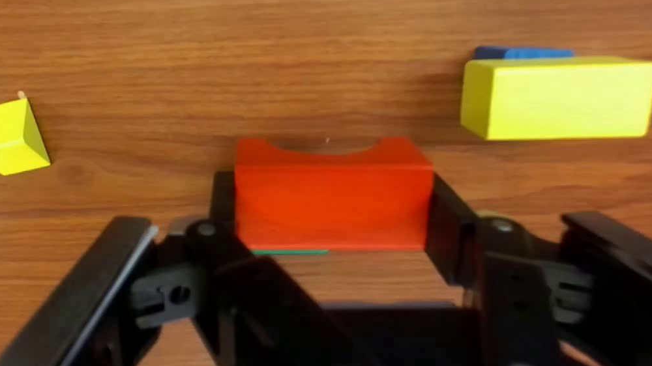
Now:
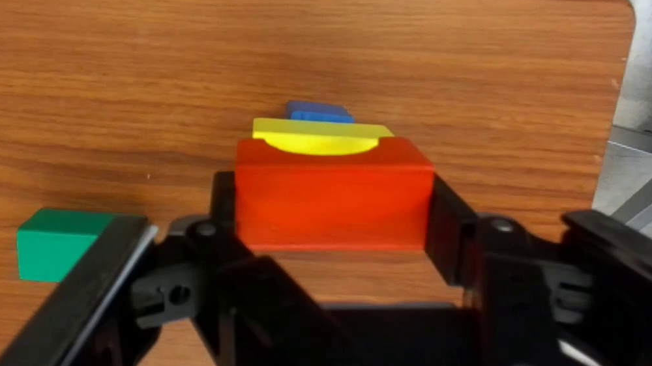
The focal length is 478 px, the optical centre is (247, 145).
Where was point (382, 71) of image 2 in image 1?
[580, 5]
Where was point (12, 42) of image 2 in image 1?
[184, 12]
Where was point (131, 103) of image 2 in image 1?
[309, 65]
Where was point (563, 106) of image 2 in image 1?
out of view
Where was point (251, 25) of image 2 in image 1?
out of view
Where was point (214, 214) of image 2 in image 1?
on the gripper
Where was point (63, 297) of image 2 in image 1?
on the gripper
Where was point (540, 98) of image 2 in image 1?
out of view
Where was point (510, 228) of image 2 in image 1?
on the gripper
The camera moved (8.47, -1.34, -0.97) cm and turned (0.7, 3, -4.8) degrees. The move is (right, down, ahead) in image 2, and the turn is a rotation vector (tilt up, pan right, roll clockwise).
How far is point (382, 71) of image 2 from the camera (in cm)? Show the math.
In image 1: (580, 5)
Lens distortion: small
Without the rotation = (580, 5) rotated by (-0.7, -3, 4.8) degrees = (553, 42)
Shift in x = 553 − 382 = 171 px
Pixels from centre = 553 − 247 = 306 px
Depth = (focal length × move right − pixels from centre × move ahead) ÷ shift = (478 × 8.47 − 306 × (-0.97)) ÷ 171 = (4048.66 − (-296.82)) ÷ 171 = 4345.48 ÷ 171 = 25.4 cm
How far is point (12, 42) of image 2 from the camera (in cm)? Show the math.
In image 1: (184, 12)
Lens distortion: small
Without the rotation = (184, 12) rotated by (-0.7, -3, 4.8) degrees = (170, 11)
Shift in x = 170 − 12 = 158 px
Pixels from centre = 170 − 247 = -77 px
Depth = (focal length × move right − pixels from centre × move ahead) ÷ shift = (478 × 8.47 − (-77) × (-0.97)) ÷ 158 = (4048.66 − 74.69) ÷ 158 = 3973.97 ÷ 158 = 25.2 cm
